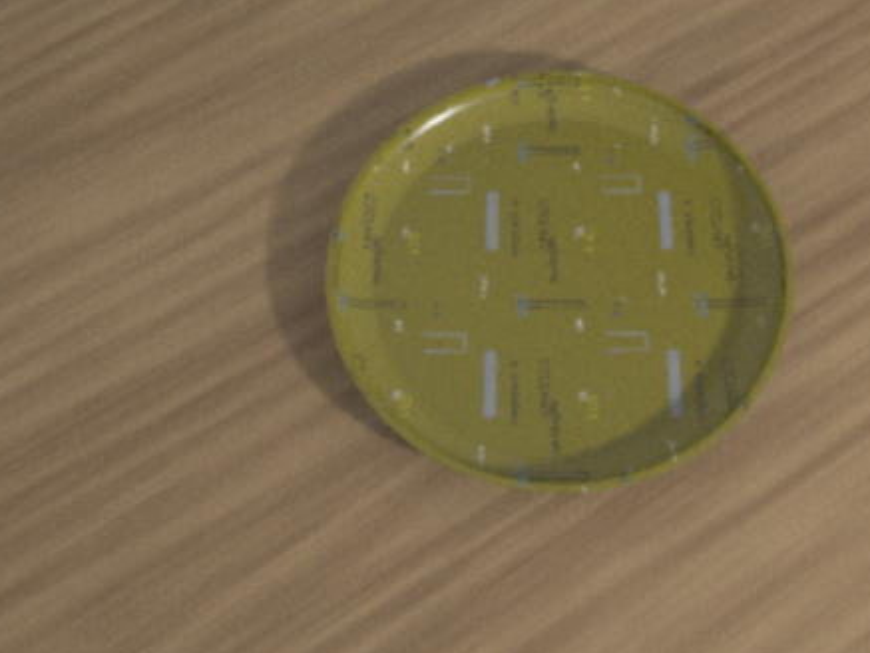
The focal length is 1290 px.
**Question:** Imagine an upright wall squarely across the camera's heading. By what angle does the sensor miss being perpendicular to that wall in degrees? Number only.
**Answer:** 24

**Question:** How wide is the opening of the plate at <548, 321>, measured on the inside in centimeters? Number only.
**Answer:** 12.9

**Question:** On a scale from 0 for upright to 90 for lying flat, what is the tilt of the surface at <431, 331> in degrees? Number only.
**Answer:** 90

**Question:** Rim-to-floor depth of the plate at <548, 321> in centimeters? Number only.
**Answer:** 0.8

